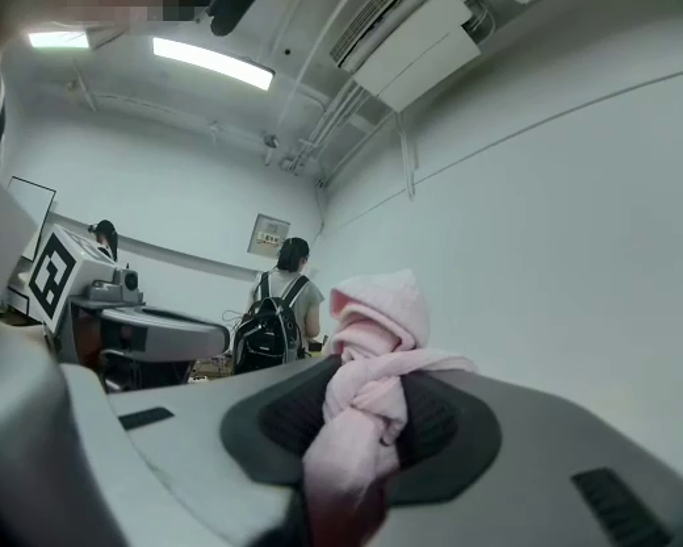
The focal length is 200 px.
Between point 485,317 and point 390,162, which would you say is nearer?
point 485,317

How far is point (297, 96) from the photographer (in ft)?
5.709

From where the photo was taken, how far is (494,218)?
0.822 m

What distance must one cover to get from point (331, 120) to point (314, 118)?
0.370 m

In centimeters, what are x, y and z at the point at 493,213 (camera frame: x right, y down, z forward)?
(78.2, -29.9, 83.0)

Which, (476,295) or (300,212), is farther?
(300,212)

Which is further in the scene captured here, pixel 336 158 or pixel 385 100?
pixel 336 158

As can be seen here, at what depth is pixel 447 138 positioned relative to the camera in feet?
3.828

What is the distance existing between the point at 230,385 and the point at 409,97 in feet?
6.486

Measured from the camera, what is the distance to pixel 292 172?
2.801 m

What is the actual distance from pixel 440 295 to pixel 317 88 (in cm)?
233.1

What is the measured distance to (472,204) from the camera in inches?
37.15

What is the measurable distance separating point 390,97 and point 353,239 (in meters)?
1.388

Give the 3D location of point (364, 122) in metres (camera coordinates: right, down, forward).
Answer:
(0.233, -1.710, 1.892)

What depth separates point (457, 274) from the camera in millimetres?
986

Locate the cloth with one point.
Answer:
[372,309]

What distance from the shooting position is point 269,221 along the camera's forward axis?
8.720 feet

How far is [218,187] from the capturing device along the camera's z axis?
234.4cm
